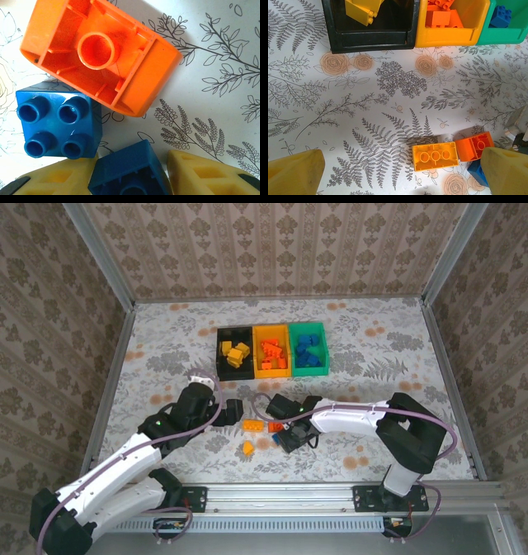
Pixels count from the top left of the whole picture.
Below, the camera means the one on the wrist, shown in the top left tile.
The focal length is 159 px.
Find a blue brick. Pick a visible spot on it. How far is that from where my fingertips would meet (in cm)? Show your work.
Where the fingertips would meet: pixel (133, 157), depth: about 9.3 cm
Blue brick: pixel (56, 122), depth: about 6.7 cm
Forward = object depth - fingertip depth = 6.7 - 9.3 = -2.6 cm
Right of the fingertips: about -3.3 cm
Down from the fingertips: about -2.5 cm
Distance = sqrt(forward^2 + right^2 + down^2) = sqrt((-2.6)^2 + (-3.3)^2 + (-2.5)^2) = 4.9 cm
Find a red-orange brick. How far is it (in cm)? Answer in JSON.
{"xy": [97, 53], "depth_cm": 7.1}
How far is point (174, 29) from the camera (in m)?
0.073
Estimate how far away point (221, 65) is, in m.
0.078
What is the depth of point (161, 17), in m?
0.072
